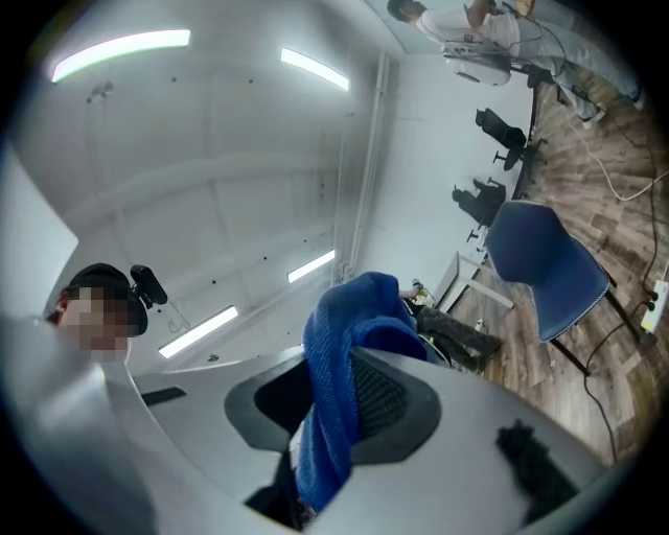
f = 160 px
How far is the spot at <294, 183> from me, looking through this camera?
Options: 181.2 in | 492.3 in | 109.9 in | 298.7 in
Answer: 109.9 in
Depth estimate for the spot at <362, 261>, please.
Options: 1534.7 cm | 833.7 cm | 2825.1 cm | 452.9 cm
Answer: 452.9 cm
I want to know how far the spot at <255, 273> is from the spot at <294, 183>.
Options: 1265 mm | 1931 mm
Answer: 1931 mm
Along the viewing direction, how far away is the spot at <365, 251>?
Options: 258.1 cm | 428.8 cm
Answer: 428.8 cm
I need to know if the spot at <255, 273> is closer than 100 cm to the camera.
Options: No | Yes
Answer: No
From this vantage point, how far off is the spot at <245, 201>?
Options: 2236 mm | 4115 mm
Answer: 2236 mm
